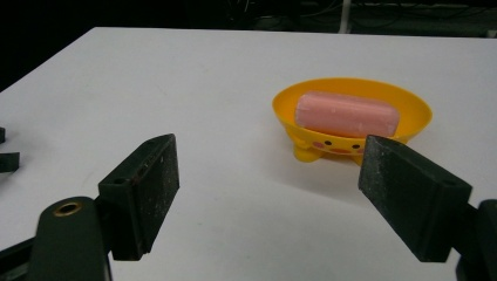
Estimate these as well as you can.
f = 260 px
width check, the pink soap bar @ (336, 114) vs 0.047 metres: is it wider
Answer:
no
